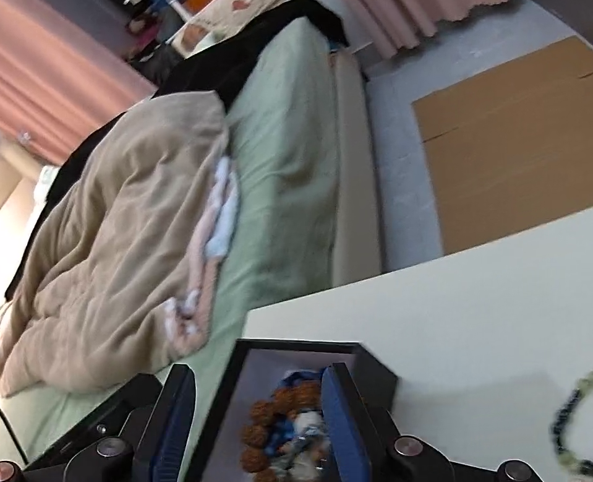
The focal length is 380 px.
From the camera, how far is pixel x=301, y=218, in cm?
55.7

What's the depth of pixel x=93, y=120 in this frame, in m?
1.814

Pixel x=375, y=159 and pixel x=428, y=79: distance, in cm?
40.8

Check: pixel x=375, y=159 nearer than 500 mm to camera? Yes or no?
no

